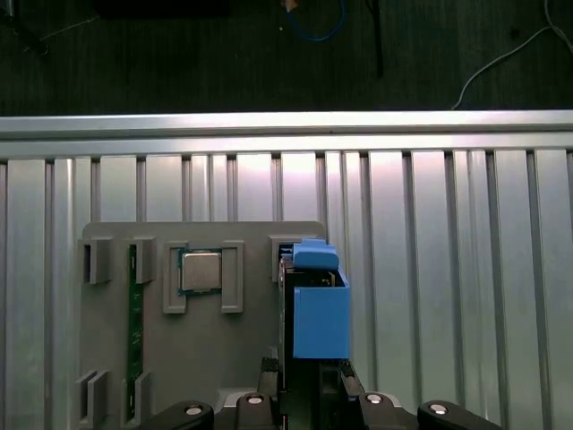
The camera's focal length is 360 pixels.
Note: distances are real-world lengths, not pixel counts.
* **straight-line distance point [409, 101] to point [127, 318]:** 1.143 m
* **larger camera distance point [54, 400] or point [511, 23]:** point [511, 23]
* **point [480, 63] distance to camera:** 1.203 m
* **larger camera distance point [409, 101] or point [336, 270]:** point [409, 101]
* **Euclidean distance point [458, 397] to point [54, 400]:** 0.349 m
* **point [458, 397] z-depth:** 0.313 m
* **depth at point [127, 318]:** 0.292 m
